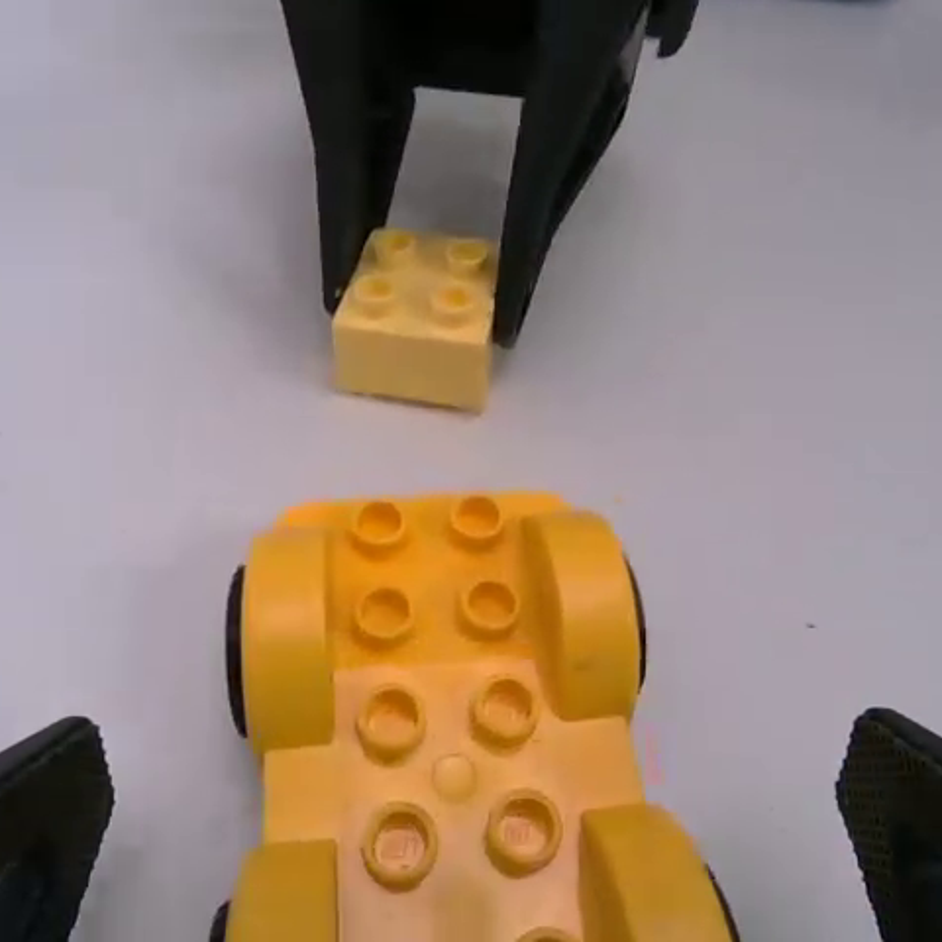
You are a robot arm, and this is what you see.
Input: After a vertical flip of this frame, where would the black wheel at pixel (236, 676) appear: right or left?
A) right
B) left
Output: B) left
Input: If the black wheel must end up exactly halfway across the photo, which way does it travel, right or left?
A) left
B) right
Output: B) right
Input: In pixel coordinates where y counts downward from the top row, which of the black wheel or the block at pixel (411, 324) has the smaller y value?
A) the black wheel
B) the block
Output: B) the block
